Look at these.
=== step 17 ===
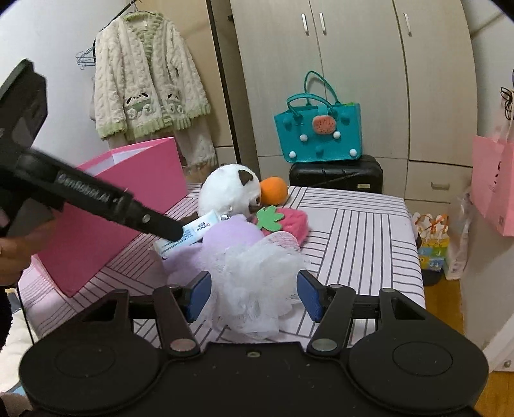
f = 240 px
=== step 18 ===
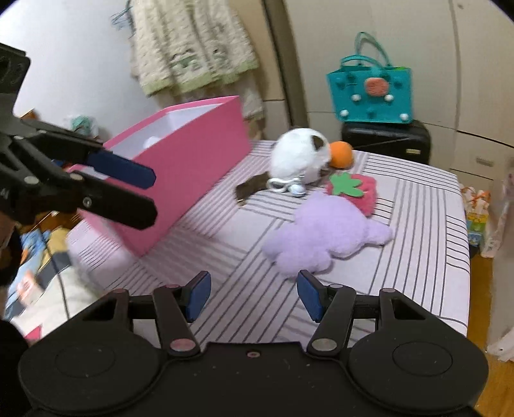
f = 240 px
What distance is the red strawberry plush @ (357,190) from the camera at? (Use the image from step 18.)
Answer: roughly 23.7 centimeters
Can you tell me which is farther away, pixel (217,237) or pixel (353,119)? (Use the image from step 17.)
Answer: pixel (353,119)
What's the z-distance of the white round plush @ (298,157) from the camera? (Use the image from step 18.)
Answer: roughly 27.7 centimeters
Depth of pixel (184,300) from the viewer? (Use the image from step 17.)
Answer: roughly 9.5 centimeters
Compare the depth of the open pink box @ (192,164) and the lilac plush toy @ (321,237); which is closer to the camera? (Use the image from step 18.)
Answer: the lilac plush toy
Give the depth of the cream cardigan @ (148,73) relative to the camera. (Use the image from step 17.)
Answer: roughly 86.4 centimeters
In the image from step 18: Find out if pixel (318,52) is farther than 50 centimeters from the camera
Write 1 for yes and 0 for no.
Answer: 1
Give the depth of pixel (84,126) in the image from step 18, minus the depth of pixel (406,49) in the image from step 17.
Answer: 42.1 centimeters
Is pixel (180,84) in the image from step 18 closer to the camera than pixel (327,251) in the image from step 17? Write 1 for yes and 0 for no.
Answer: 0
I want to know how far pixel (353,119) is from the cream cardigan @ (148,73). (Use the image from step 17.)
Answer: roughly 89.5 centimeters
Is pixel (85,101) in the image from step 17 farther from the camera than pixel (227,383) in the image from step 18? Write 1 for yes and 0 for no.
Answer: 1
